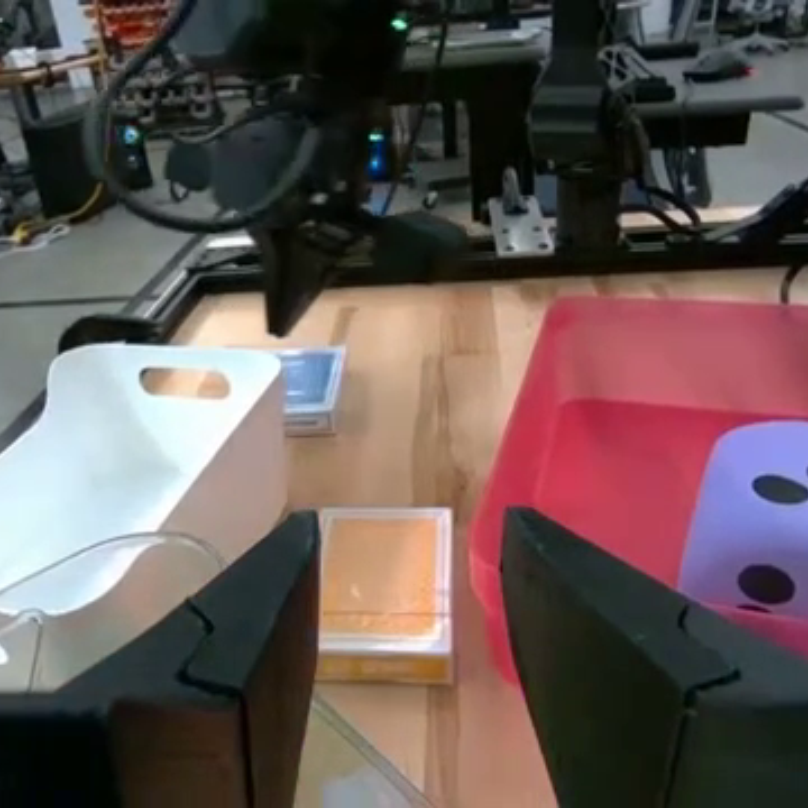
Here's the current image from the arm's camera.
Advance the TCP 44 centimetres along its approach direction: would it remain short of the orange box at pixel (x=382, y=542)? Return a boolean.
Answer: false
